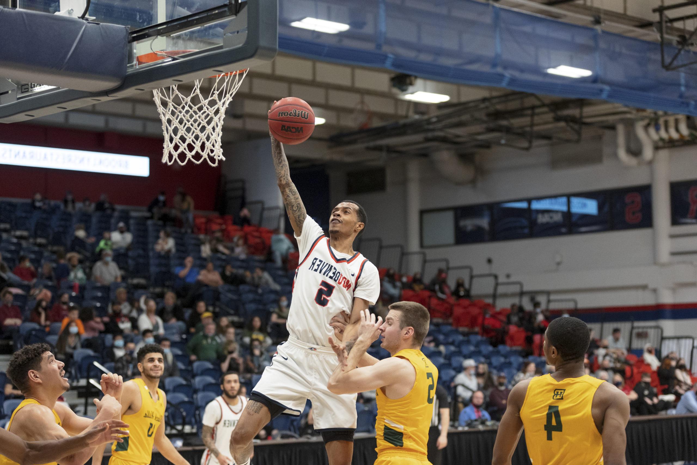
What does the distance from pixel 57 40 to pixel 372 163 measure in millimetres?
20927

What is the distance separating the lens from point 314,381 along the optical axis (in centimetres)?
520

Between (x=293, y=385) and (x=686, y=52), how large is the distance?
10.4m

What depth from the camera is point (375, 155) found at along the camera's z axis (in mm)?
24922

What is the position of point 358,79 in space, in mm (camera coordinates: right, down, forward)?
(238, -3658, 19422)

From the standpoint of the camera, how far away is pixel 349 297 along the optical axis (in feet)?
17.6

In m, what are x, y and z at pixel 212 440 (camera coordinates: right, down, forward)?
(-1.29, 1.98, 7.71)

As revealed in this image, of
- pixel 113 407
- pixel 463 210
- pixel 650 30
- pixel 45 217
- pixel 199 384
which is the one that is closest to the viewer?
pixel 113 407

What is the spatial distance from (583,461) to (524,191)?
813 inches

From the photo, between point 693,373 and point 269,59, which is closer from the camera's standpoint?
point 269,59

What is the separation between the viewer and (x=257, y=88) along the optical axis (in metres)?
19.6

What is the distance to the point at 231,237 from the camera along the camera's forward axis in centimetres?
2177

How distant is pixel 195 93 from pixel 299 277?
2078mm

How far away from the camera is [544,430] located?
389cm

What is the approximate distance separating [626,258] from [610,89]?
1091cm

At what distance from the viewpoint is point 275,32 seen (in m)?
4.34

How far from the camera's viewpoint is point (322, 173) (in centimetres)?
2705

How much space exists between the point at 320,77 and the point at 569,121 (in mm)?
6474

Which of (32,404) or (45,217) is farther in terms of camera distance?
(45,217)

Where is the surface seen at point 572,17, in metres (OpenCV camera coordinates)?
(3.90, -3.75, 14.10)

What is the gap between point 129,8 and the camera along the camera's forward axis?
5102mm

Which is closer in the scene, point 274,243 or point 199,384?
point 199,384

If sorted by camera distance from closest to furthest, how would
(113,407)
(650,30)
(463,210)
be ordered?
(113,407)
(650,30)
(463,210)
